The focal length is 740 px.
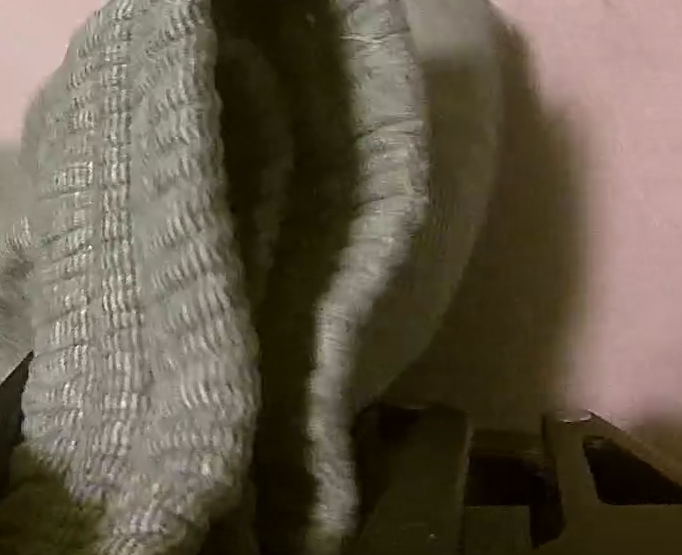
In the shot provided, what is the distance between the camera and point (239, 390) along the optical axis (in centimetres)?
8.4

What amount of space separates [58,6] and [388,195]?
332 mm

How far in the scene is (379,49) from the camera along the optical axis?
10.3 cm

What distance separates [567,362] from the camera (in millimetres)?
177

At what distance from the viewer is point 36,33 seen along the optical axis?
0.357 metres

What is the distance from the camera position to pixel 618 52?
196 millimetres

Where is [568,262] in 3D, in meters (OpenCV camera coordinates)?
(0.059, -0.003, 0.185)

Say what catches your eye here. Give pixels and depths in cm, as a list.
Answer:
- bed cover [665, 14]: 19.2 cm

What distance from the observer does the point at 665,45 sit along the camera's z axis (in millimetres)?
190

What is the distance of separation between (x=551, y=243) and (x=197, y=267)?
12.6 centimetres

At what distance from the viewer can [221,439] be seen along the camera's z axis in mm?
82

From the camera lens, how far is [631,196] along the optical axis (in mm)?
183

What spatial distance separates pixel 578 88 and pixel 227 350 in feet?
0.499

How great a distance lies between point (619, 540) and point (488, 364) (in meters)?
0.117

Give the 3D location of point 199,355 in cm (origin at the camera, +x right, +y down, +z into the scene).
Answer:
(-1.6, 0.9, 8.5)
